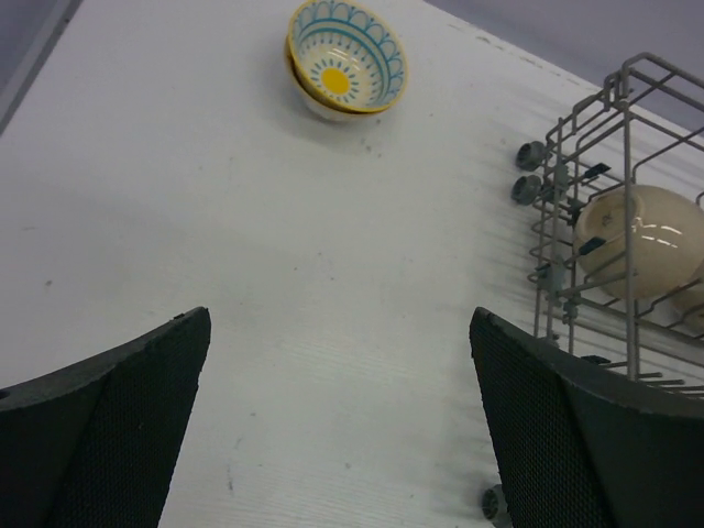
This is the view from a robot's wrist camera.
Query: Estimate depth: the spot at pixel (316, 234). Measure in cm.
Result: Around 41.1 cm.
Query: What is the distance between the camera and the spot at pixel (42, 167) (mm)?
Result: Somewhere near 350 mm.
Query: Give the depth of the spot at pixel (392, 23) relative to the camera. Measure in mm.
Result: Around 516 mm.
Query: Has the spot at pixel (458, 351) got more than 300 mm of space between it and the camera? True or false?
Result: True.
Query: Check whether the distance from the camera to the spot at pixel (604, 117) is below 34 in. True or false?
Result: True.
